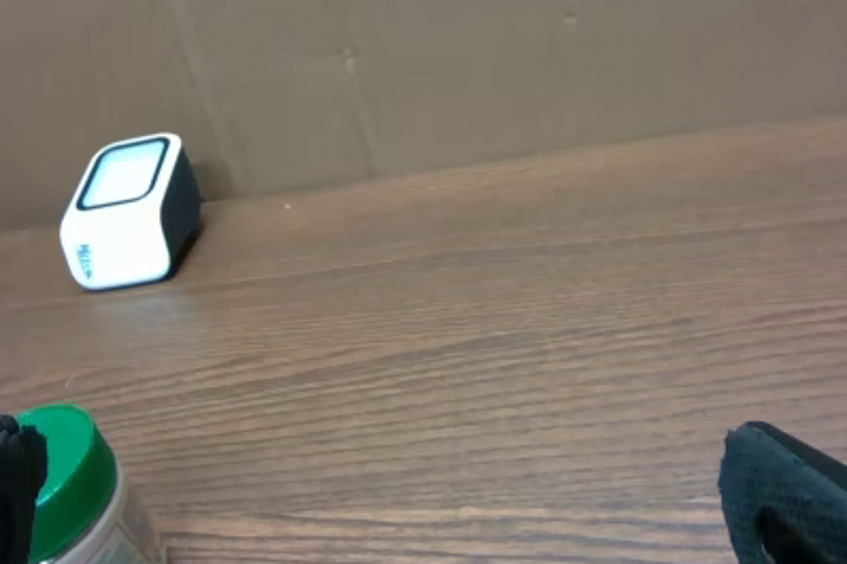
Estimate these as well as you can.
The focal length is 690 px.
* **gripper tip distance to the small bottle (mm):** 216
